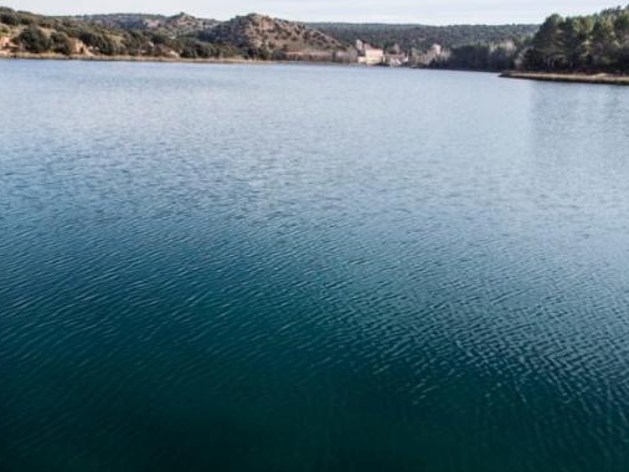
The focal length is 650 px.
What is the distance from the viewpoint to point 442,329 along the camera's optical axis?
20.0 m

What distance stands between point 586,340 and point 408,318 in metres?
5.51

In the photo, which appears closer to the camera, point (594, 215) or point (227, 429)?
point (227, 429)

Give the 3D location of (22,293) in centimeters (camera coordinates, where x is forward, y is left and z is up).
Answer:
(2207, 960, -202)

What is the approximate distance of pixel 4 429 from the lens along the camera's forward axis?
1479cm

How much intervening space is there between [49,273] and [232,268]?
648cm

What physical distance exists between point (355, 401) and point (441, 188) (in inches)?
997

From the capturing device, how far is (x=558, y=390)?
16814 mm

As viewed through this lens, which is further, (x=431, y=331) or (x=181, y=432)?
(x=431, y=331)

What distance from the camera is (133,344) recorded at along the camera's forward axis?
738 inches

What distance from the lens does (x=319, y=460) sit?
1419 cm

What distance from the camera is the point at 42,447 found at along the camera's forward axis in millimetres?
14280

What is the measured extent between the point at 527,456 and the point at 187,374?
883 cm

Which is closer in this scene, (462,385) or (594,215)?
(462,385)

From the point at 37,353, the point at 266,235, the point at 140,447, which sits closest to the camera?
the point at 140,447

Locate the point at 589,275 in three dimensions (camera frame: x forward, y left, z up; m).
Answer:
(25.01, -10.89, -1.63)

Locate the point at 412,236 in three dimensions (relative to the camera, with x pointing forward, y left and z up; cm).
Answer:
(2924, -449, -15)

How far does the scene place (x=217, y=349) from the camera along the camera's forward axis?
60.8ft

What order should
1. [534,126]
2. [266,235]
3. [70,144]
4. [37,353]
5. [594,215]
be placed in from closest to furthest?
[37,353], [266,235], [594,215], [70,144], [534,126]

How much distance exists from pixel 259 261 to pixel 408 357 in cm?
908

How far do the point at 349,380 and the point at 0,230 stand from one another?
733 inches

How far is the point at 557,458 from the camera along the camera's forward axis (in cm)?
1433

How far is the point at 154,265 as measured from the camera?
982 inches
